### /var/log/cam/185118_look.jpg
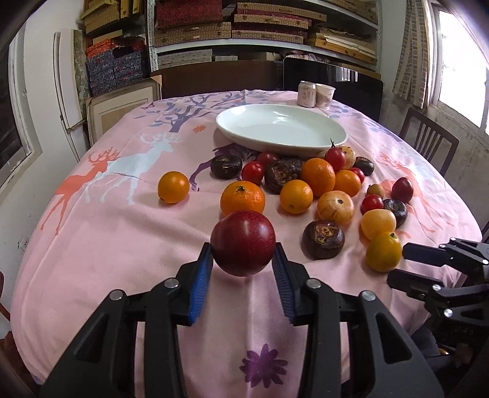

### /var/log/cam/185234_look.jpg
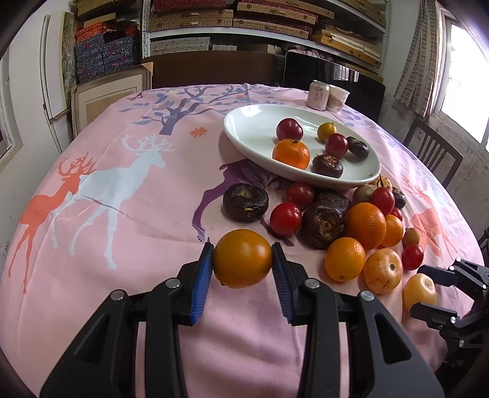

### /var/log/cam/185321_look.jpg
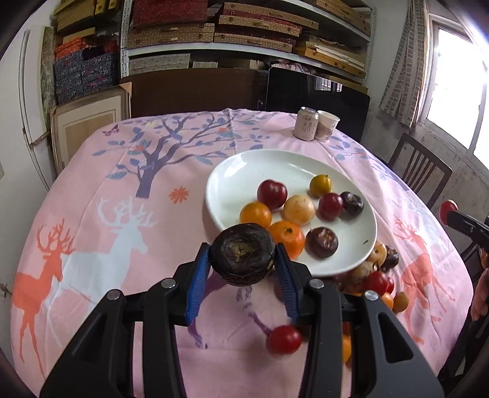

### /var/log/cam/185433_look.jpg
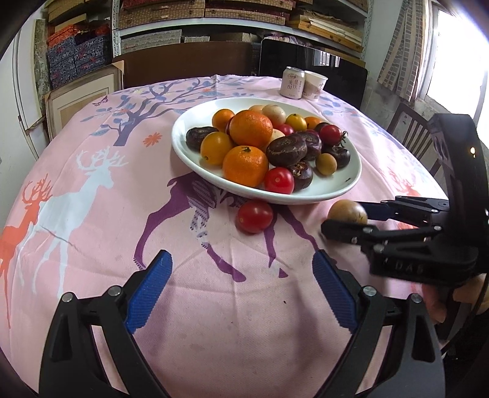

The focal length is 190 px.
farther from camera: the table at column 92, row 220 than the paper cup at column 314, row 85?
No.
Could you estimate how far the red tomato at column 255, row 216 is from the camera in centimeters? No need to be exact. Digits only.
15
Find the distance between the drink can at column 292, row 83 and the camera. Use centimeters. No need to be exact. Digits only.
43
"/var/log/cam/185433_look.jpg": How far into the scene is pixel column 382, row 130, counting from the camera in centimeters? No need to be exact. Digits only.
39
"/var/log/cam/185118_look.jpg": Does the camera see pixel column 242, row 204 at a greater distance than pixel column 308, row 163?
No.
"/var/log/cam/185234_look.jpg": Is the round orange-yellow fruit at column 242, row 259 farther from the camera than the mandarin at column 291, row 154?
No.
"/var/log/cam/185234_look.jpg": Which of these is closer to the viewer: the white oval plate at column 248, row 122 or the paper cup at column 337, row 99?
white oval plate
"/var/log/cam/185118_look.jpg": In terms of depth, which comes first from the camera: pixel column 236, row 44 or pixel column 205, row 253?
pixel column 205, row 253
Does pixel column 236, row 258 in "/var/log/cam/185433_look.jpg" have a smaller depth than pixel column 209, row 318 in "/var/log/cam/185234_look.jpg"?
No.
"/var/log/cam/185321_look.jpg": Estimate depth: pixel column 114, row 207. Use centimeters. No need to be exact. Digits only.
23
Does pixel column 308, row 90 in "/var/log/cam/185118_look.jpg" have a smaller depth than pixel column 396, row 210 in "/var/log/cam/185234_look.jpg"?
No.
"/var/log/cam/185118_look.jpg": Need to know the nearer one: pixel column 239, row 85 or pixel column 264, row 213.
pixel column 264, row 213
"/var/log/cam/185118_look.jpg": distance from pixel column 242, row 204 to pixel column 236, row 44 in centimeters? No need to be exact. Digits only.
135
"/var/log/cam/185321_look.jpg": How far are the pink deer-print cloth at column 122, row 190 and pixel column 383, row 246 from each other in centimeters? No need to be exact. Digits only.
40
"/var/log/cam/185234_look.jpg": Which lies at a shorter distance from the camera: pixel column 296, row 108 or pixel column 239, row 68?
pixel column 296, row 108
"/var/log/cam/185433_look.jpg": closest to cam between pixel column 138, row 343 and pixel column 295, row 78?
pixel column 138, row 343
